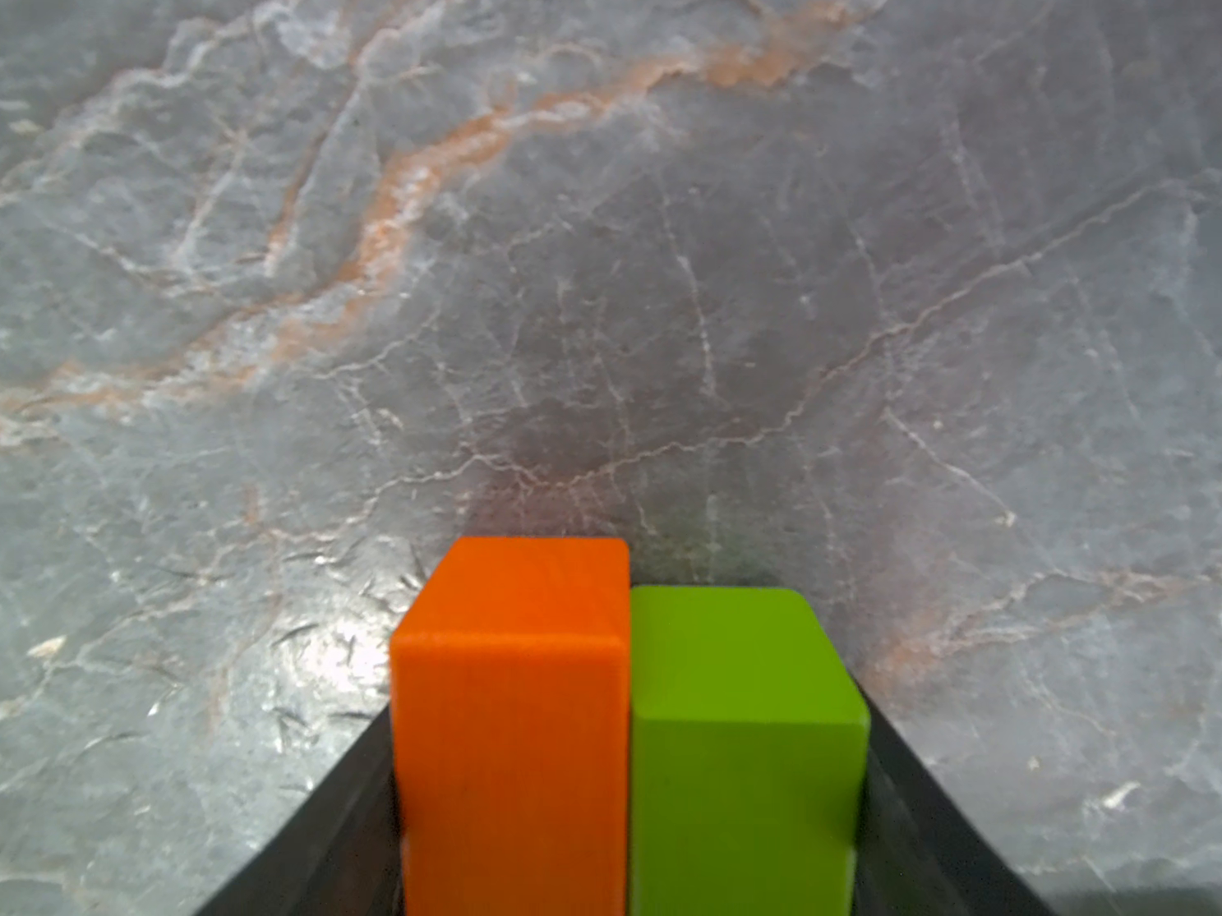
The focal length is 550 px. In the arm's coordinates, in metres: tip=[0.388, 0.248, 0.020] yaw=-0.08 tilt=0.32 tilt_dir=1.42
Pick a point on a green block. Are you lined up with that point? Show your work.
Green block: pixel (750, 712)
Going straight down, the gripper lands at: (640, 728)
Offset right in the picture ≈ 0.012 m
Offset up in the picture ≈ 0.019 m
Picture right, in the arm's axes = (cos(yaw), sin(yaw)) = (cos(-0.08), sin(-0.08)) = (0.997, -0.080)
Picture up, in the arm's axes = (-sin(yaw), cos(yaw)) = (0.080, 0.997)
Move = offset right × picture right + offset up × picture up = 0.012 × (0.997, -0.080) + 0.019 × (0.080, 0.997) = (0.013, 0.018) m
Goal = tip + move = (0.388, 0.248) + (0.013, 0.018) = (0.401, 0.266) m
Distance to move = √(0.013² + 0.018²) = 0.022 m
Lined up (within 0.02 m)? 0.022 ≥ 0.02, so no
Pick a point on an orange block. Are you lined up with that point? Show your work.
Orange block: pixel (509, 640)
Going straight down, the gripper lands at: (640, 728)
Offset right in the picture ≈ -0.018 m
Offset up in the picture ≈ 0.028 m
Picture right, in the arm's axes = (cos(yaw), sin(yaw)) = (cos(-0.08), sin(-0.08)) = (0.997, -0.080)
Picture up, in the arm's axes = (-sin(yaw), cos(yaw)) = (0.080, 0.997)
Move = offset right × picture right + offset up × picture up = -0.018 × (0.997, -0.080) + 0.028 × (0.080, 0.997) = (-0.016, 0.029) m
Goal = tip + move = (0.388, 0.248) + (-0.016, 0.029) = (0.372, 0.277) m
Distance to move = √((-0.016)² + 0.029²) = 0.033 m
Lined up (within 0.02 m)? 0.033 ≥ 0.02, so no
